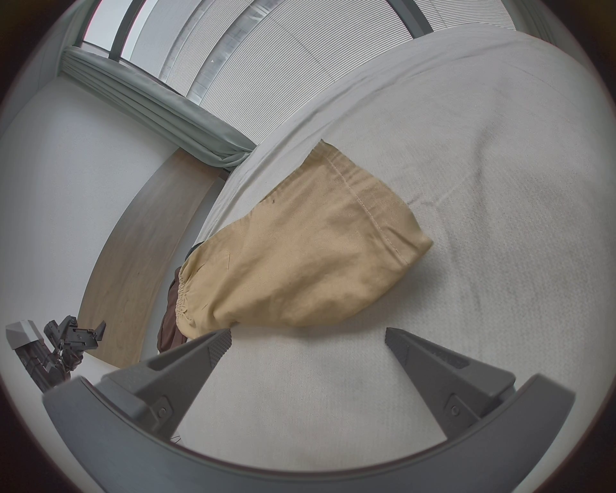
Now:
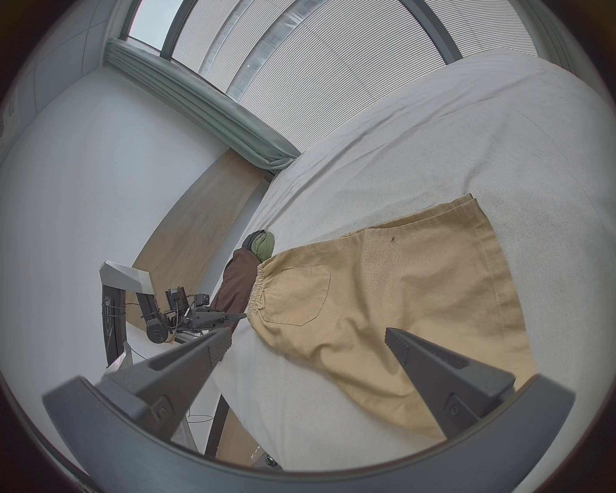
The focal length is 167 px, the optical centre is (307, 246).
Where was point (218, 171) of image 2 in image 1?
[167, 175]
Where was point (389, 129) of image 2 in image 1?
[345, 101]
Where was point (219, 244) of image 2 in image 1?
[170, 258]
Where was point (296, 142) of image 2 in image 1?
[254, 136]
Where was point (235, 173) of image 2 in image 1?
[185, 175]
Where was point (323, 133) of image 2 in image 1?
[280, 122]
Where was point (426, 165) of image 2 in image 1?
[395, 131]
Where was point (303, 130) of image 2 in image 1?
[257, 120]
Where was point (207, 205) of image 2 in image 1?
[155, 215]
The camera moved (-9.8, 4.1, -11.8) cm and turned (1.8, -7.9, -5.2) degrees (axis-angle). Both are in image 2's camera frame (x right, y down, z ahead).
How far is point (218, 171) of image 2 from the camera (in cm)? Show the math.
Same point in image 1: (167, 175)
Lens distortion: too large to triangulate
Depth ≈ 110.4 cm
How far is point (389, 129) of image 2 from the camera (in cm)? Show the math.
Same point in image 1: (345, 101)
Lens distortion: too large to triangulate
Depth ≈ 44.3 cm
